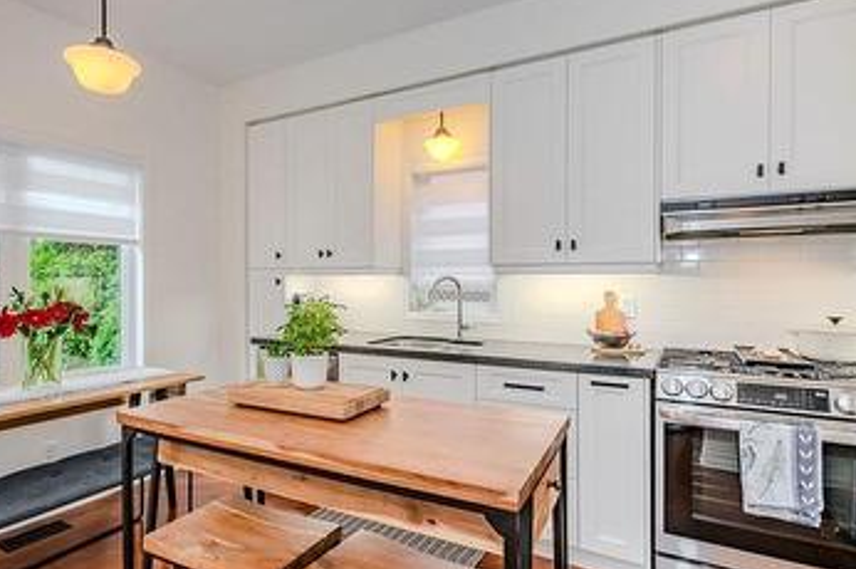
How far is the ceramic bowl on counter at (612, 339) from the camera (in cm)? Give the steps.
Endpoints: (591, 339), (634, 340)
Actual size ≈ 20.8 cm
Apparent size = √((634 - 591)² + (340 - 339)²) = 43 px
Focal length ≈ 540 px
Depth = focal length × actual size / apparent size = 540 × 20.8 / 43 = 261.2 cm
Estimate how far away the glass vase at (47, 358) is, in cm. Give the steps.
Endpoints: (44, 333), (44, 384)
Actual size ≈ 25.3 cm
Apparent size = 384 - 333 = 51 px
Depth = focal length × actual size / apparent size = 540 × 25.3 / 51 = 267.9 cm
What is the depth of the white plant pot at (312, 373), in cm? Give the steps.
Endpoints: (290, 369), (329, 369)
Actual size ≈ 11.6 cm
Apparent size = 329 - 290 = 39 px
Depth = focal length × actual size / apparent size = 540 × 11.6 / 39 = 160.6 cm
